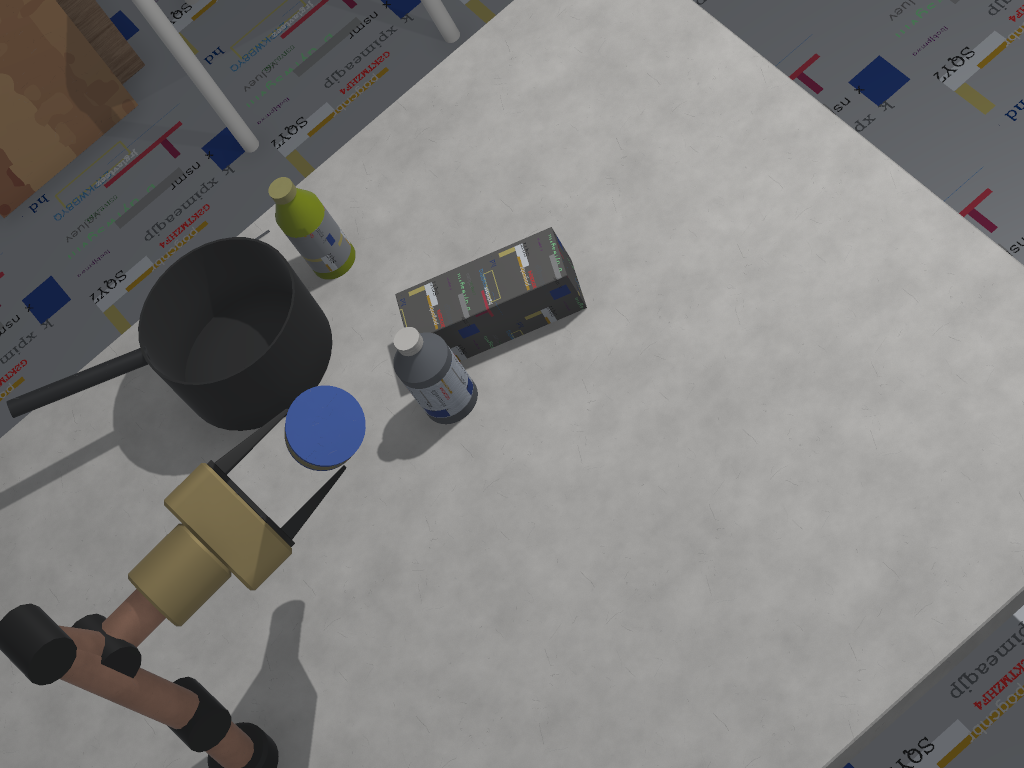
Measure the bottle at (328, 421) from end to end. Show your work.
Actual size ≈ 8.0 cm
Edge pixels: (293, 457), (353, 397)
Size in pixels = √((353 − 293)² + (457 − 397)²) = 85 px
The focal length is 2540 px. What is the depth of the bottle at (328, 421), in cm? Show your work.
Distance = focal length × actual size ÷ size in pixels = 2540 × 8.0 ÷ 85 = 239.1 cm
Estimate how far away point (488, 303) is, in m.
2.864
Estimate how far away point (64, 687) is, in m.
2.892
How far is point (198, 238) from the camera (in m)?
4.163
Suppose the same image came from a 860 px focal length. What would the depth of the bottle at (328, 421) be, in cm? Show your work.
Distance = focal length × actual size ÷ size in pixels = 860 × 8.0 ÷ 85 = 80.9 cm
